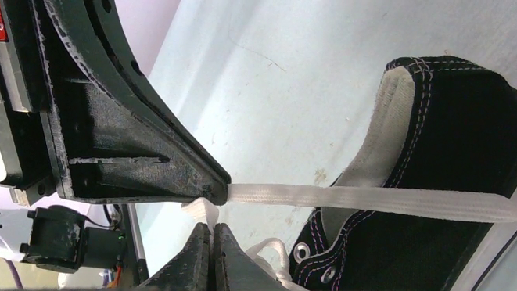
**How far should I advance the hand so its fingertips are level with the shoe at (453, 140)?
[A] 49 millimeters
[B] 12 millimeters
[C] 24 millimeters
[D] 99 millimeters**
B

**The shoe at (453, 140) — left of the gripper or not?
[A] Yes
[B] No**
B

